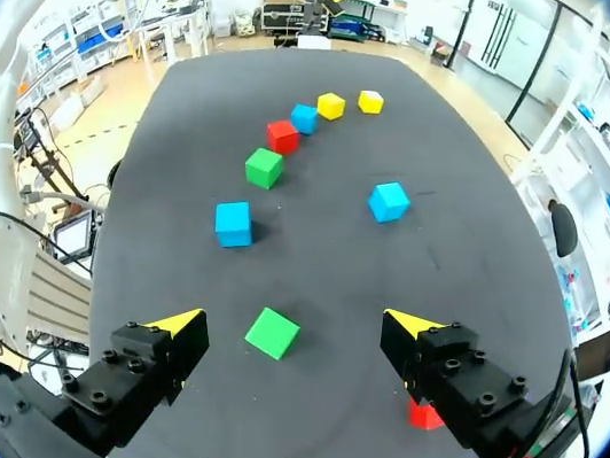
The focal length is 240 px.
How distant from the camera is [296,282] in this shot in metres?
0.214

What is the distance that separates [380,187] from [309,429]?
0.791 ft

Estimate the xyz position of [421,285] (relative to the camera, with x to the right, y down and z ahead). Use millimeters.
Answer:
(118, 57, 222)

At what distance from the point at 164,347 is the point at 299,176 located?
24.2 centimetres

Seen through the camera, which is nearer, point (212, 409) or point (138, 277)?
point (212, 409)

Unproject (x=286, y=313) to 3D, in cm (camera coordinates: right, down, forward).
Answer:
(-1.6, 7.3, 19.9)

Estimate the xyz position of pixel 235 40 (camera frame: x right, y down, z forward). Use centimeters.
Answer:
(-93.5, -255.0, 245.3)

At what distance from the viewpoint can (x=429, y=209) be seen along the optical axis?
0.275m

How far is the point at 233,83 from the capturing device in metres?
0.393

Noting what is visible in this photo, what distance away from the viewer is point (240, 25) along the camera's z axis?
2.426 metres

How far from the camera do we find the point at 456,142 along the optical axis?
0.368 metres

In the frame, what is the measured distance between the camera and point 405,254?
239mm

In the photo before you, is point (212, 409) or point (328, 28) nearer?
point (212, 409)

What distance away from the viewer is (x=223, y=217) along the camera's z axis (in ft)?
0.676

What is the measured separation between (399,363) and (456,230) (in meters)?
0.242

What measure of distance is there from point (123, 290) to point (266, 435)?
0.622ft

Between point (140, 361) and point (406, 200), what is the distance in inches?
9.94

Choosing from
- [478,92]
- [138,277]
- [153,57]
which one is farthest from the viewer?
[478,92]

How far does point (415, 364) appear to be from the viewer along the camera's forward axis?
7.0 centimetres

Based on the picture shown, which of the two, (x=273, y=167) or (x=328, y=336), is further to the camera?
(x=273, y=167)

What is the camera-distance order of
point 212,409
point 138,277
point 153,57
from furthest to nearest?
point 153,57
point 138,277
point 212,409

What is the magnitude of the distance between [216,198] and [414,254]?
0.223 m

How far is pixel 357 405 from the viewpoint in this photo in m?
0.161
